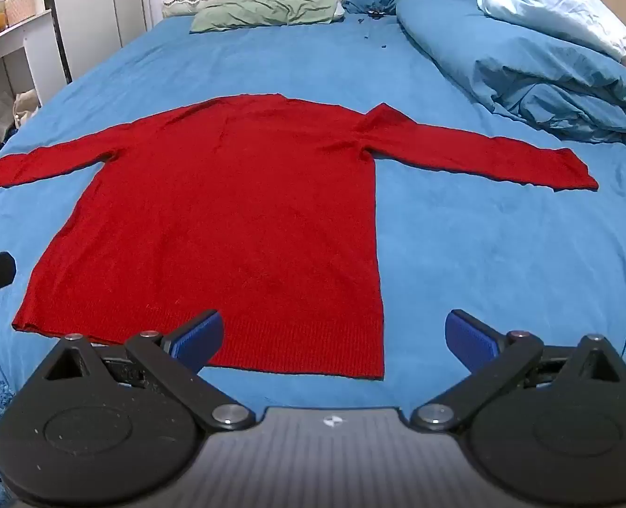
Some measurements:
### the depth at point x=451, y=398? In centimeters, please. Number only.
6.4

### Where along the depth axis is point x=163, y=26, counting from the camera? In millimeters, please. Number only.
1382

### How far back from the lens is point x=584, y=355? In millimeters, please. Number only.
67

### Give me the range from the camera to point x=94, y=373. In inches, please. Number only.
2.7

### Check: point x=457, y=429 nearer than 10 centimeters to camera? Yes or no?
Yes

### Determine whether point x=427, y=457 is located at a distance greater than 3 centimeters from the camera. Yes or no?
Yes

